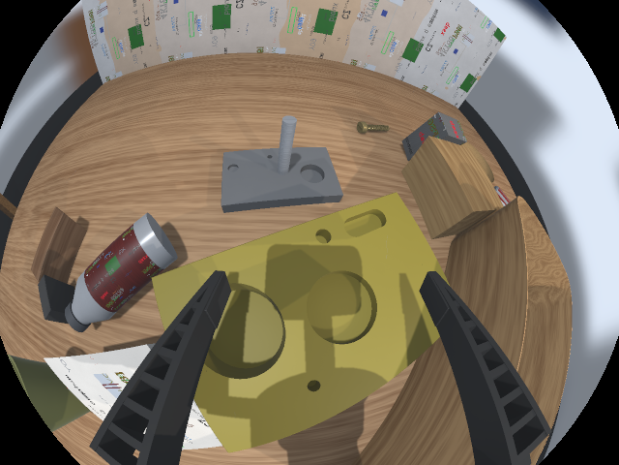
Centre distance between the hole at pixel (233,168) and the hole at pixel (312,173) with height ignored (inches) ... 3 inches
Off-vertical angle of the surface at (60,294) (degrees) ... 0°
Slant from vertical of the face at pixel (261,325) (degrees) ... 90°
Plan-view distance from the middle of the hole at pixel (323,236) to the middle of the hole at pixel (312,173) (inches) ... 4 inches
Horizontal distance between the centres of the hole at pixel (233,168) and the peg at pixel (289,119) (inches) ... 2 inches
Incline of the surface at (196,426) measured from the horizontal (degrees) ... 37°
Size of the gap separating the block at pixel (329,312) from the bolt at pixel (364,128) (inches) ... 6 inches
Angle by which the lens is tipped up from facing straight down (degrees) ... 27°
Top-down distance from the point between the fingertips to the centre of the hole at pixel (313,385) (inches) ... 2 inches
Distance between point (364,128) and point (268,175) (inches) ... 7 inches
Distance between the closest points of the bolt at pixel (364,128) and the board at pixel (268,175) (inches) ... 3 inches
